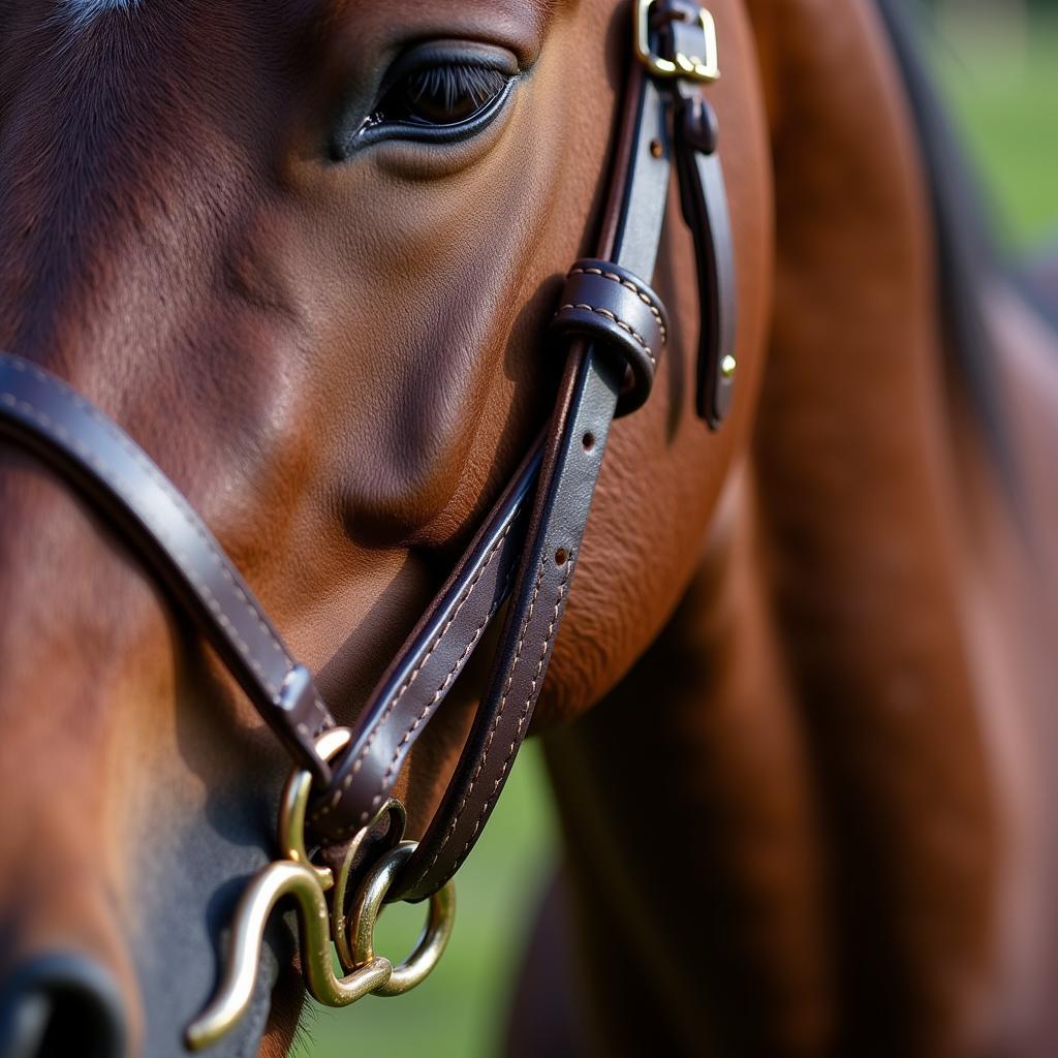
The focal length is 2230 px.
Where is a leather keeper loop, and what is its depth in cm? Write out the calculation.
Location: (616, 320)
Opposite edges: (579, 260), (653, 384)
Apparent size = sqrt((653 - 579)^2 + (384 - 260)^2) = 144 px
True size ≈ 3.5 cm
Distance = focal length * true size / apparent size = 2230 * 3.5 / 144 = 54.2 cm
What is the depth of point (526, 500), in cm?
53.1
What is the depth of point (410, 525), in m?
0.512
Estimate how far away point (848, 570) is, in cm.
70.0
